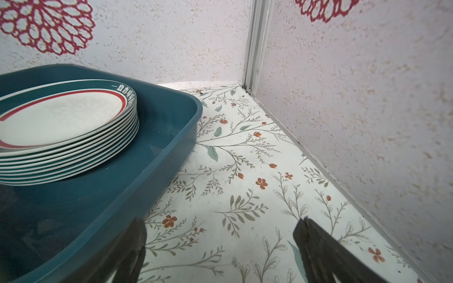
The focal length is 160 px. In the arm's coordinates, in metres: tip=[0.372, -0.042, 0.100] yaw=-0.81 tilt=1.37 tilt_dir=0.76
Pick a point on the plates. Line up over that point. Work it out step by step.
Plates: at (61, 117)
Spot straight below the gripper: (220, 273)
Offset right in the image ≈ -0.235 m
Offset up in the image ≈ 0.156 m
Image right, in the arm's axes = (cos(yaw), sin(yaw)) = (cos(-0.81), sin(-0.81)) = (0.689, -0.724)
Image up, in the arm's axes = (-sin(yaw), cos(yaw)) = (0.724, 0.689)
Move = offset right × image right + offset up × image up = -0.235 × (0.689, -0.724) + 0.156 × (0.724, 0.689) = (-0.049, 0.278) m
Goal = tip + move = (0.372, -0.042) + (-0.049, 0.278) = (0.323, 0.236) m
Length of the move = √((-0.049)² + 0.278²) = 0.282 m
Lined up before moving (within 0.02 m)? 0.282 ≥ 0.02, so no
